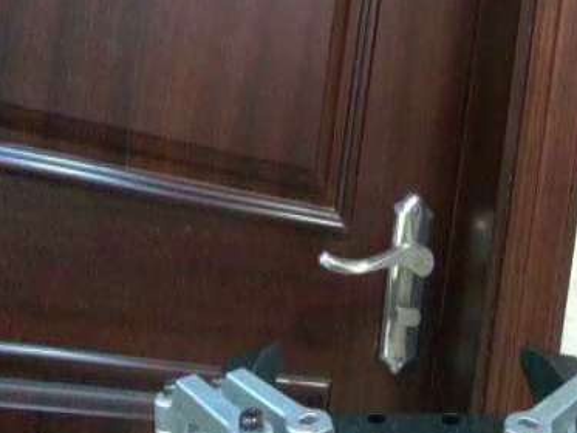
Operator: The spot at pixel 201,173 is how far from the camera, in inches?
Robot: 21.3 inches
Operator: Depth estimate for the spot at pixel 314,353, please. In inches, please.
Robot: 22.0 inches
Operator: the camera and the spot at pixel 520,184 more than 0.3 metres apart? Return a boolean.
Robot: true
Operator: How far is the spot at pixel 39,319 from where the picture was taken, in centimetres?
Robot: 54.0 centimetres
